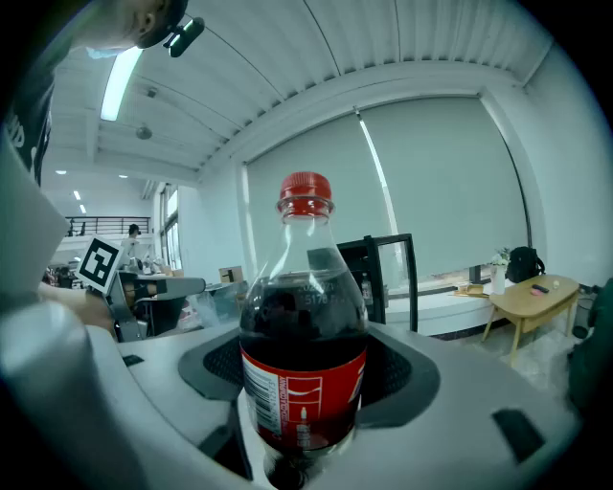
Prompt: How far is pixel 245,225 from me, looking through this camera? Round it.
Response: 1.9 m or so.

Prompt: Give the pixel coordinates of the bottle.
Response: 305,355

